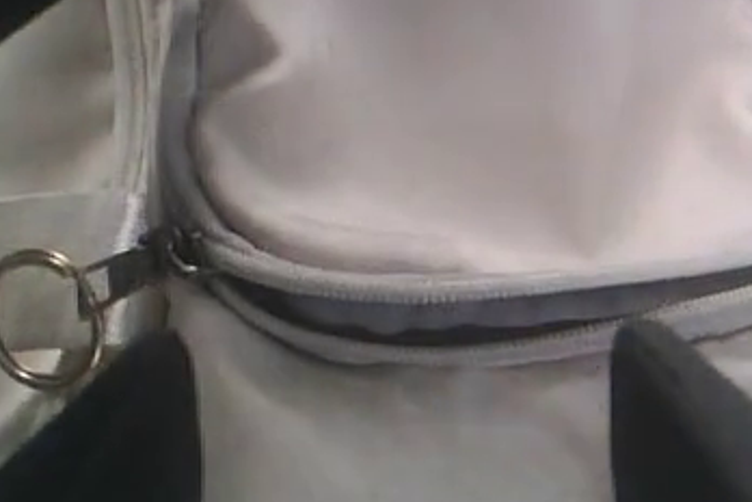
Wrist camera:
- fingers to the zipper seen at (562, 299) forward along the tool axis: 13 cm
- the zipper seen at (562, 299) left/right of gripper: right
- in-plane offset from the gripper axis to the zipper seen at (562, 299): right 4 cm, down 6 cm
